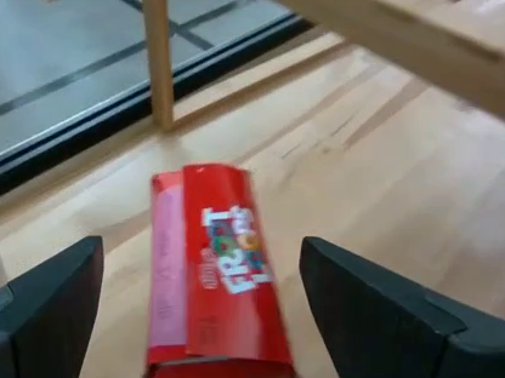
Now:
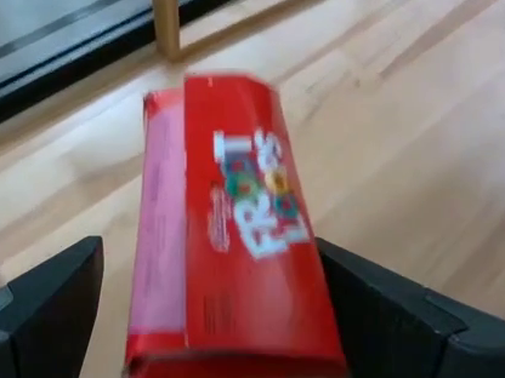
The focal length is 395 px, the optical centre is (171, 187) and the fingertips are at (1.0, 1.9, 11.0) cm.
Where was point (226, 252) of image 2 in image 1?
[213, 290]
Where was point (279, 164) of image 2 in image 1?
[250, 229]
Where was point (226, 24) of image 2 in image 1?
[213, 100]
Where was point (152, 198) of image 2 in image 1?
[160, 253]
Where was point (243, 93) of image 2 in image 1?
[222, 178]
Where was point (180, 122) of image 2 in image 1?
[179, 200]
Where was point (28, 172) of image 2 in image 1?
[42, 230]
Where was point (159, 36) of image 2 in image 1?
[155, 111]
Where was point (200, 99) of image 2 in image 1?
[193, 183]
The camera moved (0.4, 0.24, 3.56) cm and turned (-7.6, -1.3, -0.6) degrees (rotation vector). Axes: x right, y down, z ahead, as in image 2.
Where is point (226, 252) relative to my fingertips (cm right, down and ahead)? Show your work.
Same point in image 1: (213, 290)
Lens distortion: small, but the parallax is too slight for a reliable depth
Depth by eye ≈ 7.7 cm
Right of the camera = (x - centre x) × depth / focal length = (226 - 171) × 7.7 / 395 = 1.1 cm
Down from the camera = (y - centre y) × depth / focal length = (252 - 187) × 7.7 / 395 = 1.3 cm
From the fingertips = (right, down, depth) - fingertips = (1.1, 1.3, 7.7) - (1.0, 1.9, 11.0) = (0.1, -0.6, -3.3) cm
Would closing now pinch that exact spot? maybe
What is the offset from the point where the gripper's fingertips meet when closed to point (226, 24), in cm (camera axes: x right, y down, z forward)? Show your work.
Same point in image 1: (213, 100)
Lens distortion: small
Without the rotation = (213, 100) rotated by (7.6, 1.3, 0.6) degrees = (225, 43)
Disparity in y = 43 - 24 = 19 px
Pixels from centre = 43 - 187 = -144 px
Depth = (focal length × move down - pixels from centre × move ahead) / disparity = (395 × 0.24 - (-144) × 3.56) / 19 = (94.8 - (-512.64)) / 19 = 607.44 / 19 = 32.0 cm
Right of the camera = (x - centre x) × depth / focal length = (226 - 171) × 32.0 / 395 = 4.5 cm
Down from the camera = (y - centre y) × depth / focal length = (24 - 187) × 32.0 / 395 = -13.2 cm
From the fingertips = (right, down, depth) - fingertips = (4.5, -13.2, 32.0) - (1.0, 1.9, 11.0) = (3.5, -15.1, 21.0) cm
Would closing now pinch that exact spot? no
